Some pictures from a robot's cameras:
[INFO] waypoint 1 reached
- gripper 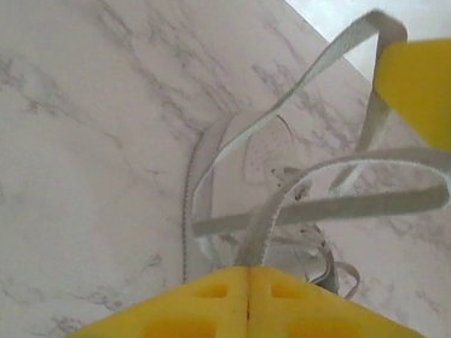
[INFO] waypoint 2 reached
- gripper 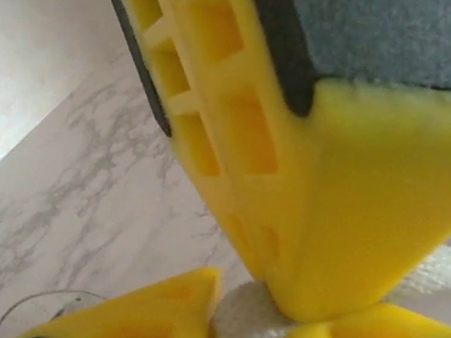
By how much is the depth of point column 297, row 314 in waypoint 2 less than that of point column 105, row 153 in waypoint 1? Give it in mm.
291 millimetres
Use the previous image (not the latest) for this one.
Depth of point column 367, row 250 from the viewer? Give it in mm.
594 millimetres
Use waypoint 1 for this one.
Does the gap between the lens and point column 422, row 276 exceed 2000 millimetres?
no
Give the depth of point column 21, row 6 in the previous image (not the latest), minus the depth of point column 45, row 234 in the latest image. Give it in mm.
-135 millimetres
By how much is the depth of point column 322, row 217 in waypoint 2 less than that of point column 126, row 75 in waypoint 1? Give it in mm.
348 millimetres
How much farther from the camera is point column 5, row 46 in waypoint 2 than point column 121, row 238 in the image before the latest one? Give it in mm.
260 millimetres
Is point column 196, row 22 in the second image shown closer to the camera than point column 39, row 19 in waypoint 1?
yes
